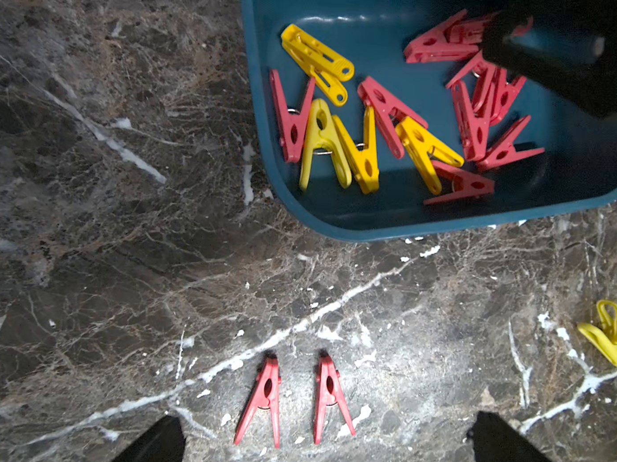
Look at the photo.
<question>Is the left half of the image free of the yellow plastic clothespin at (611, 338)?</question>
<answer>yes</answer>
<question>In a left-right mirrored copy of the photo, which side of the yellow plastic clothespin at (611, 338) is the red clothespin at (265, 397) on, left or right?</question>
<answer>right</answer>
